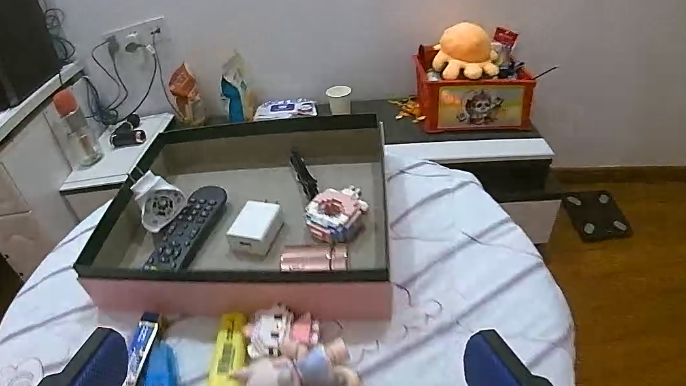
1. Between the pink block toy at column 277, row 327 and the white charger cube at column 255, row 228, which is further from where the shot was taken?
I think the white charger cube.
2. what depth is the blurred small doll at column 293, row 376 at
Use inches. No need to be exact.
Around 10 in.
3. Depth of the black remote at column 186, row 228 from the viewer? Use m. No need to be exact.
About 0.40 m from the camera.
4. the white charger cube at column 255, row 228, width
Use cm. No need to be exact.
My estimate is 5 cm.
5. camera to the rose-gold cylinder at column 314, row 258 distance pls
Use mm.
The depth is 305 mm.
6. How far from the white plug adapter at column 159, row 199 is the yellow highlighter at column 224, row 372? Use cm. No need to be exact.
Estimated: 21 cm.
